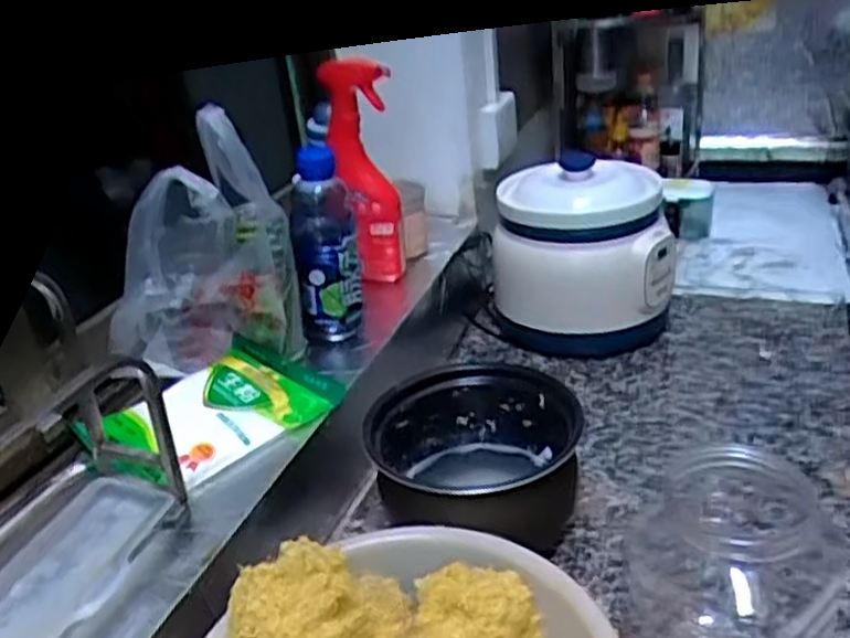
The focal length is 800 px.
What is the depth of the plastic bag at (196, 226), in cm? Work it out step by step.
Edges: (206, 103), (206, 368)
Real size ≈ 25.7 cm
Size in pixels = 368 − 103 = 265 px
Depth = focal length × real size ÷ size in pixels = 800 × 25.7 ÷ 265 = 77.6 cm
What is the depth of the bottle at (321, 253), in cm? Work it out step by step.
Edges: (313, 141), (343, 365)
Real size ≈ 24.9 cm
Size in pixels = √((343 − 313)² + (365 − 141)²) = 226 px
Depth = focal length × real size ÷ size in pixels = 800 × 24.9 ÷ 226 = 88.1 cm
